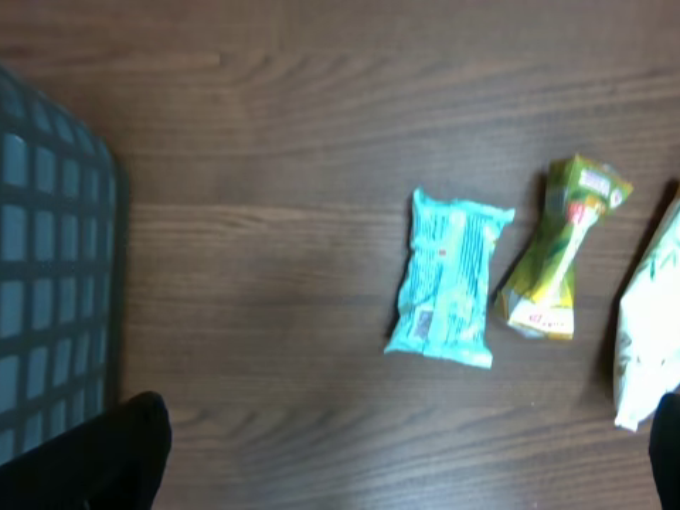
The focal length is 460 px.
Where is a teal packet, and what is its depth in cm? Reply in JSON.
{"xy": [455, 233], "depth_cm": 34.9}
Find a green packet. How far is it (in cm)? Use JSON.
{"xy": [588, 190], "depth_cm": 31.8}
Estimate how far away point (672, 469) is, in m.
0.08
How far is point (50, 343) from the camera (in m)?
0.25
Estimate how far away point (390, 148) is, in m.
0.38
